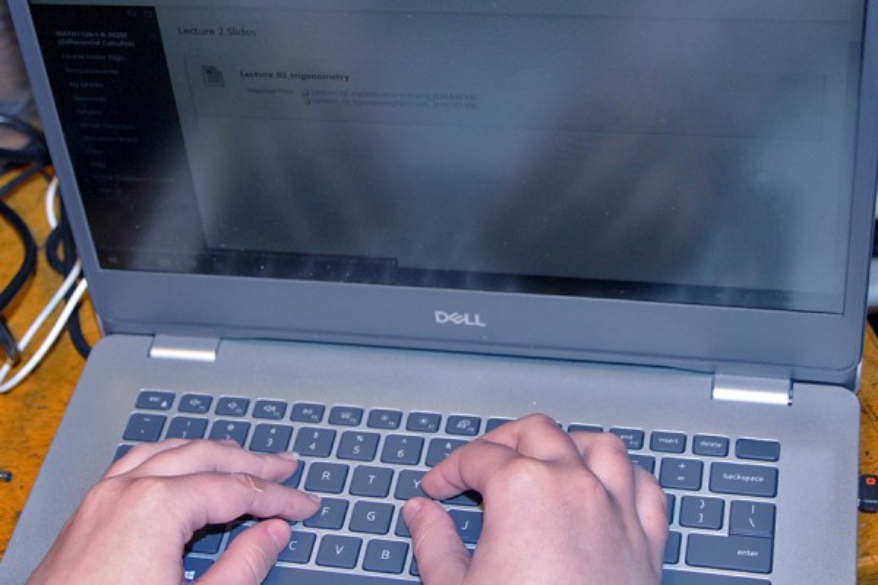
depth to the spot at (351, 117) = 74.9 centimeters
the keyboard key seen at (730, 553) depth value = 72.0 centimeters
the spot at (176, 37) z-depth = 74.4 centimeters
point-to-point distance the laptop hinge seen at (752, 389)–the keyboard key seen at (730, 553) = 9.0 centimeters
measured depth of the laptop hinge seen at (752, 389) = 78.0 centimeters
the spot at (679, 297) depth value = 76.7 centimeters
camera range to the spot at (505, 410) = 79.1 centimeters
